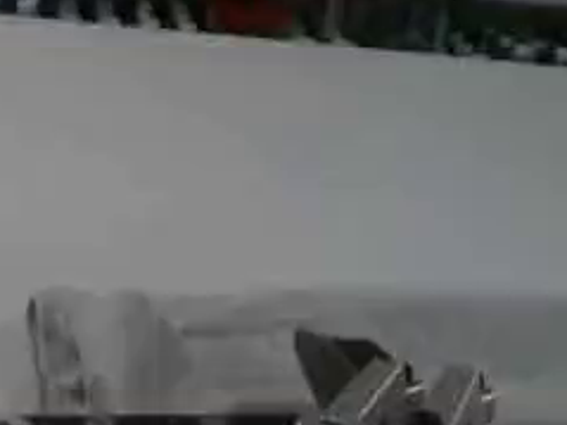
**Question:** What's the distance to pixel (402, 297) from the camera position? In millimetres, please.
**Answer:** 343

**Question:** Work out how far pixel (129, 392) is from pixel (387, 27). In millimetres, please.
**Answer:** 1296

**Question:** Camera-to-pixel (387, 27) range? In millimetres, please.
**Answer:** 1462

